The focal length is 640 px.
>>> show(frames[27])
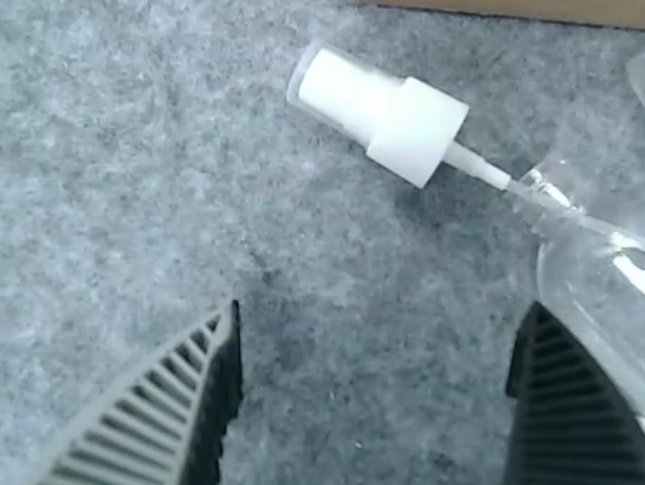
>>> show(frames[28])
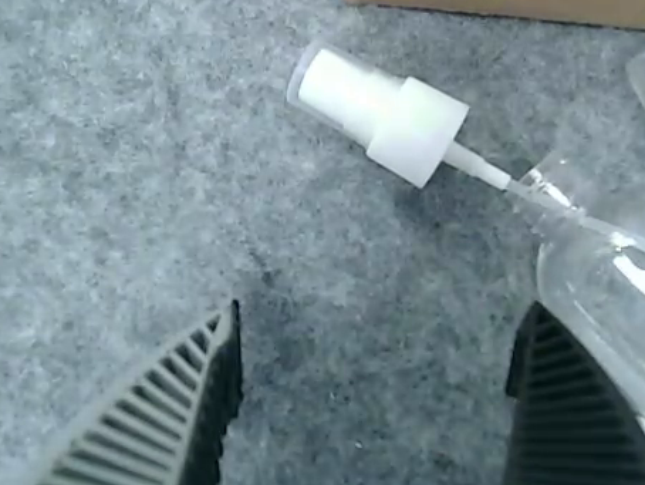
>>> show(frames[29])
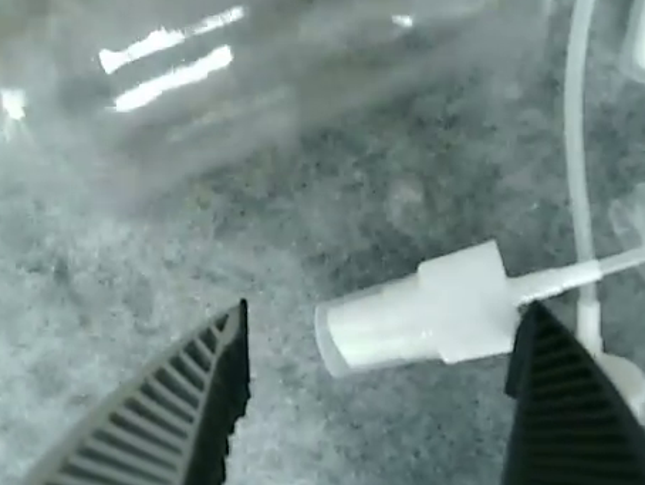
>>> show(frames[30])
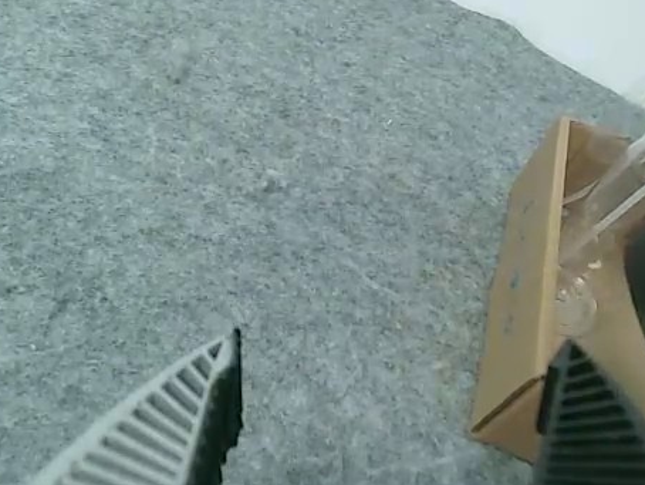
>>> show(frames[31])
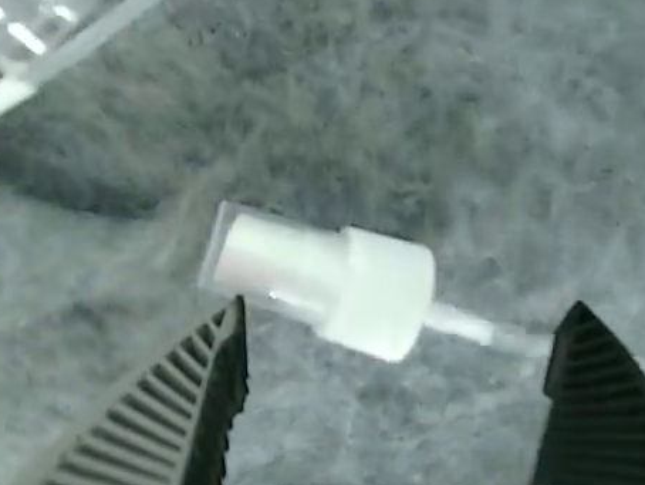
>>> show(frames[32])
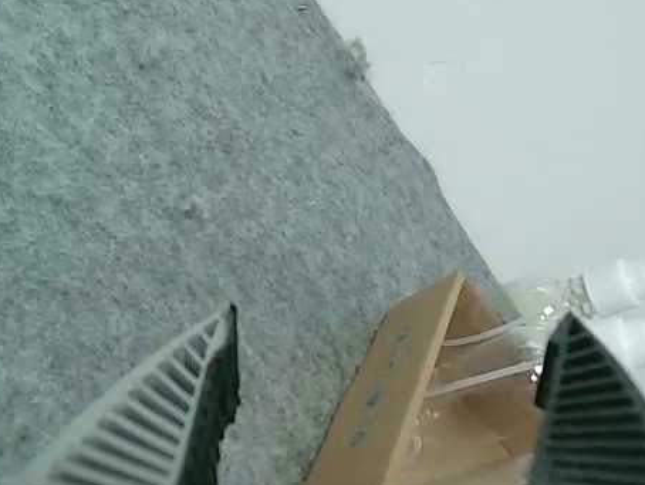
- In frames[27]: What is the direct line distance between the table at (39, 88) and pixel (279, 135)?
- 56 mm
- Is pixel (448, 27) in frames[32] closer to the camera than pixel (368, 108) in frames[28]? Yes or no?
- No
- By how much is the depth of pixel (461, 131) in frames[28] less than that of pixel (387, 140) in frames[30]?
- 196 mm
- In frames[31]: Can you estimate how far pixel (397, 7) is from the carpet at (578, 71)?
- 36 mm
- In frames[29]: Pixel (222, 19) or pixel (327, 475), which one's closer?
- Pixel (222, 19)
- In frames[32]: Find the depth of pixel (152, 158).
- 258 mm
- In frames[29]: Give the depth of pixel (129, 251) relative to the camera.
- 145 mm
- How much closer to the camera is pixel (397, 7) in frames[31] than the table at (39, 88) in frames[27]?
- 34 mm
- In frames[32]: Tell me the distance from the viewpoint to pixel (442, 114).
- 495 mm
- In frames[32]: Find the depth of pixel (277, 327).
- 259 mm
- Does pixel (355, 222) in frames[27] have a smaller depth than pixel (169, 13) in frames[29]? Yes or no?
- No
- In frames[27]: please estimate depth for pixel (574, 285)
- 150 mm
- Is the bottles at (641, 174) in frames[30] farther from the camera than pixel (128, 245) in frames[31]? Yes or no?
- Yes
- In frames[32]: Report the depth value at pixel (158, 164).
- 258 mm
